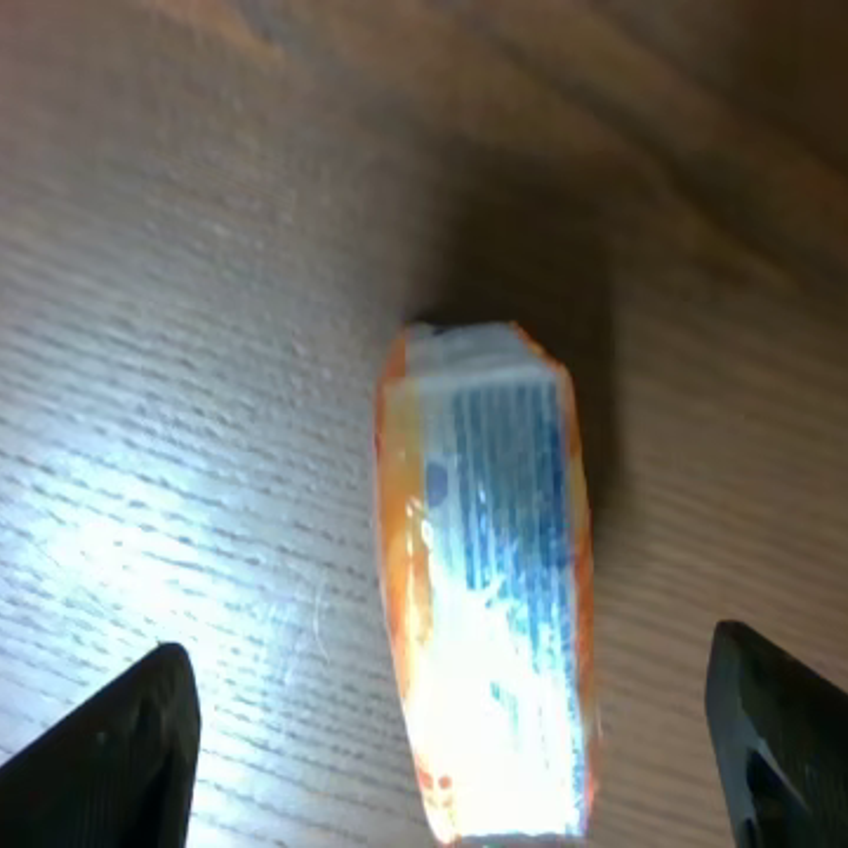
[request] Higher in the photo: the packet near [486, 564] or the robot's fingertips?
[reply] the packet near [486, 564]
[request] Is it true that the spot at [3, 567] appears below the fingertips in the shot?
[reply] no
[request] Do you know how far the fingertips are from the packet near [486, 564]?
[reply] 18 millimetres
